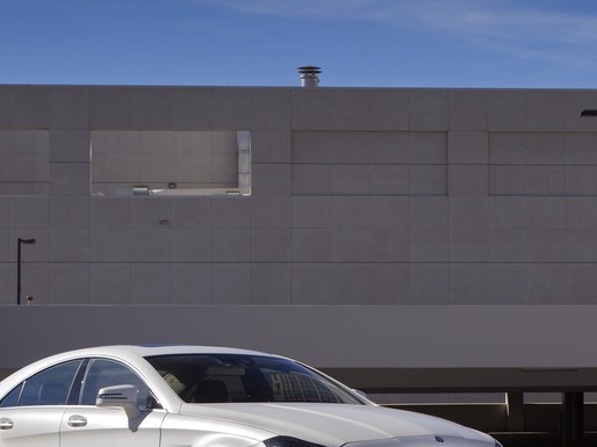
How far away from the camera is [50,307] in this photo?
3526 centimetres

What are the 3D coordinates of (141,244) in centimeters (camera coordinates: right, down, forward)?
(-613, 82, 6085)

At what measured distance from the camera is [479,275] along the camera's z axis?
61485mm

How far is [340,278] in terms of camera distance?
61583mm

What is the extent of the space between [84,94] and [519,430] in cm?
2523

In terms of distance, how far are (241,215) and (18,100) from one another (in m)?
9.74

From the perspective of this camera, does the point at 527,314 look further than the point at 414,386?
No

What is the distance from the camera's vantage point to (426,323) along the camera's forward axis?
36.4 m

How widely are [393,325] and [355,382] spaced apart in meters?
5.12

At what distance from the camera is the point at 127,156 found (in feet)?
216

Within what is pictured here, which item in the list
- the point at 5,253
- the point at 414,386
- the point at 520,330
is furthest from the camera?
the point at 5,253

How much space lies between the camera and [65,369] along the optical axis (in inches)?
454

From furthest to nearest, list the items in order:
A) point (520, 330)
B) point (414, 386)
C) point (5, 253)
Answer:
point (5, 253) → point (414, 386) → point (520, 330)

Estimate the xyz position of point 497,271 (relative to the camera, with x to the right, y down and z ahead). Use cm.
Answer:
(794, 189, 6145)

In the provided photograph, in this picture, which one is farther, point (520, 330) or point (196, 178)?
point (196, 178)

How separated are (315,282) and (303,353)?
25.3 m

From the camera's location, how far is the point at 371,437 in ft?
32.0

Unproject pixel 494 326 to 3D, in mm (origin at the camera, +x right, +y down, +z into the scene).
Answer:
(4611, 2434, 36305)

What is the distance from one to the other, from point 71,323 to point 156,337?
1.95m

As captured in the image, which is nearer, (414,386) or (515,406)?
(414,386)

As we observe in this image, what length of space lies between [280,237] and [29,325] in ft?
85.8

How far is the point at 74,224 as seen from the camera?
60704mm

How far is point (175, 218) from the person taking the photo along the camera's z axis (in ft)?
200
